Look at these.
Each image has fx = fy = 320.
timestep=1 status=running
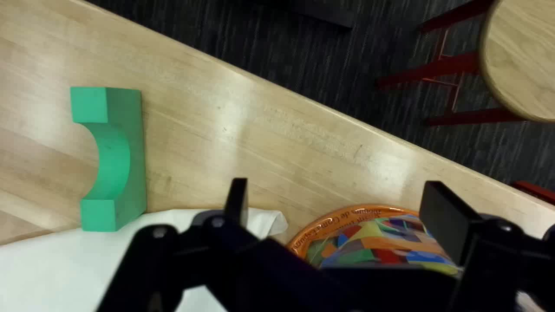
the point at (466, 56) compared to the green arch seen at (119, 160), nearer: The green arch seen at (119, 160)
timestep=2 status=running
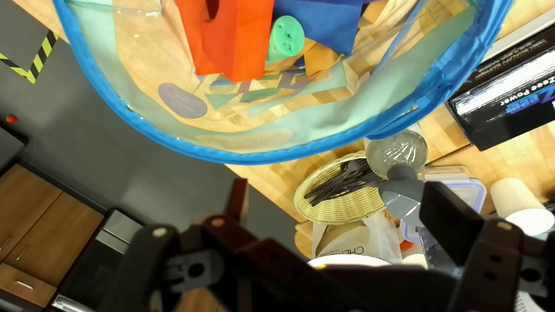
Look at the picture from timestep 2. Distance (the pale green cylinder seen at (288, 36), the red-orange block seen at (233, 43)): 54 millimeters
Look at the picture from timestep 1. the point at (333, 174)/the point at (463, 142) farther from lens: The point at (463, 142)
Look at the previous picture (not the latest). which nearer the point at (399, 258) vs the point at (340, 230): The point at (399, 258)
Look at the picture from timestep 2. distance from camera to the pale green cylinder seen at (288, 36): 298 millimeters
